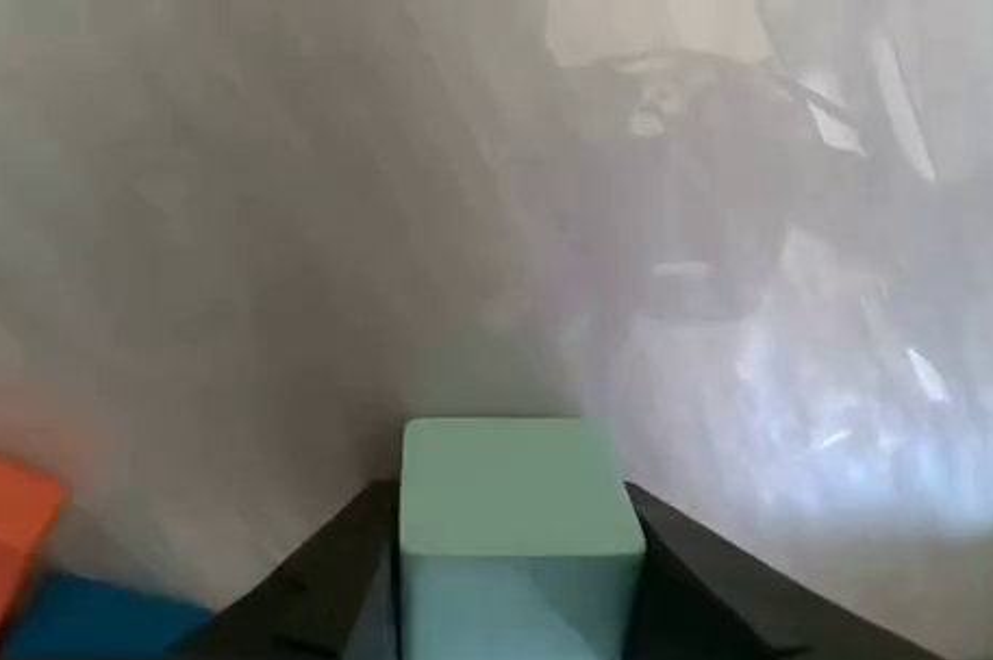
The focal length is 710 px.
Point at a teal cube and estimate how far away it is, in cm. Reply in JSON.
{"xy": [520, 535], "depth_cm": 8.5}
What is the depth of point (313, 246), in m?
0.095
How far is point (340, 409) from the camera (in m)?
0.107
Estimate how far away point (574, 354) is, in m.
0.103
